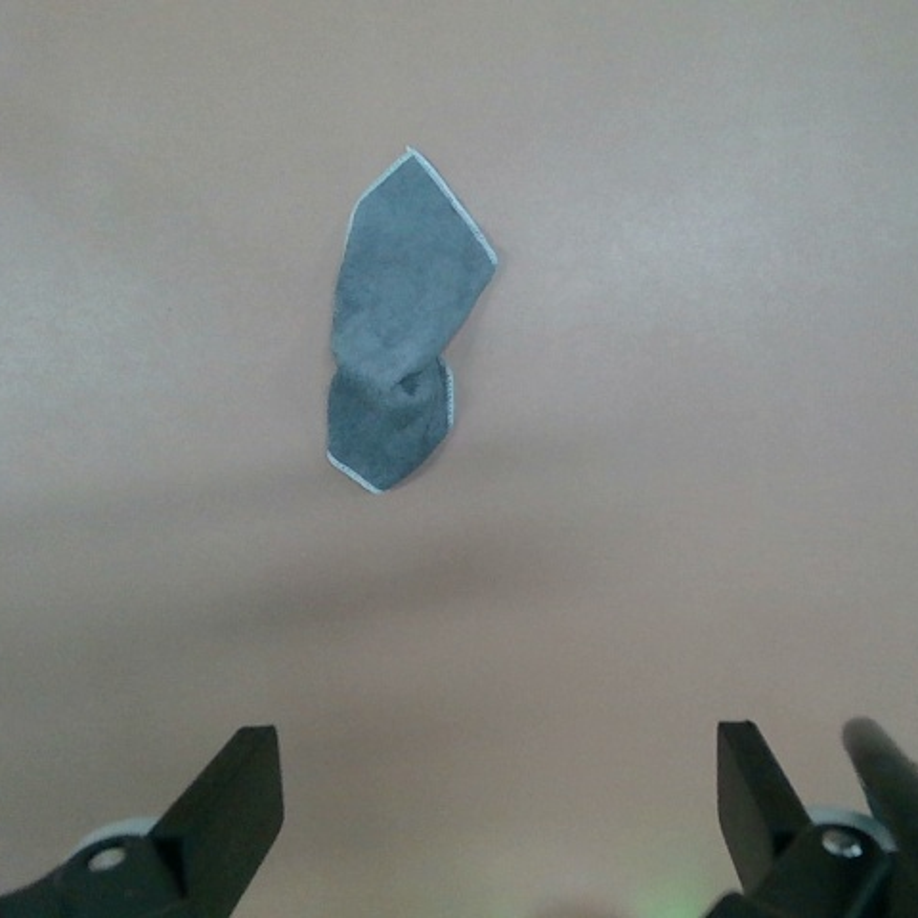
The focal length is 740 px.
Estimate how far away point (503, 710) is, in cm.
65.8
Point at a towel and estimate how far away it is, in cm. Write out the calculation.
Location: (398, 314)
Endpoints: (357, 481), (441, 179)
Size in pixels = √((441 − 357)² + (481 − 179)²) = 313 px
Actual size ≈ 25.3 cm
Distance from the camera = focal length × actual size ÷ size in pixels = 740 × 25.3 ÷ 313 = 59.8 cm
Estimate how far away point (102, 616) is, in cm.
64.4
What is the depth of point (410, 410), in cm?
58.0
